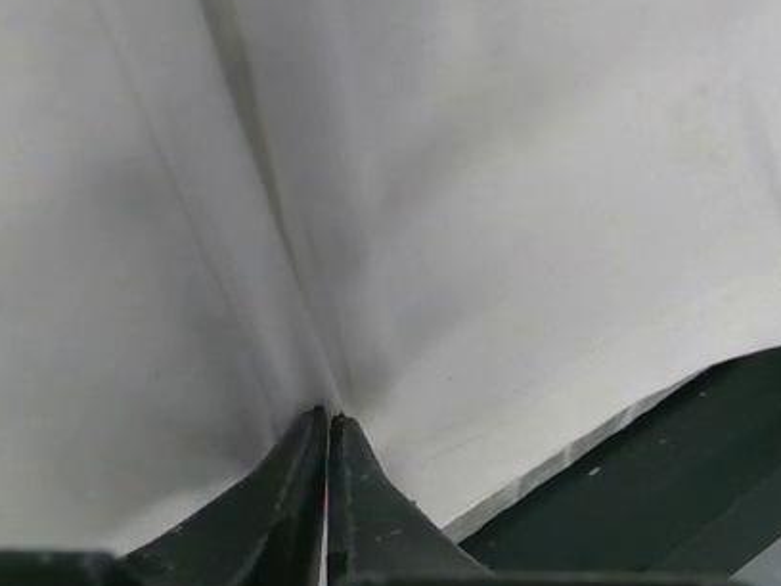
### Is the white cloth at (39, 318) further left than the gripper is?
yes

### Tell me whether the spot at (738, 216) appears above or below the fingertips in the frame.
above

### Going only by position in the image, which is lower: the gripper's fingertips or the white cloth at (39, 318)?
the gripper's fingertips

